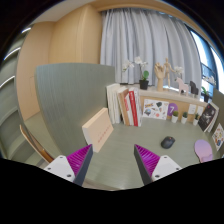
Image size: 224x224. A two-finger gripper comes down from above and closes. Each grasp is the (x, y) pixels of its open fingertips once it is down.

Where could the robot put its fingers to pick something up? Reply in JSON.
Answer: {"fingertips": [[162, 139], [172, 147]]}

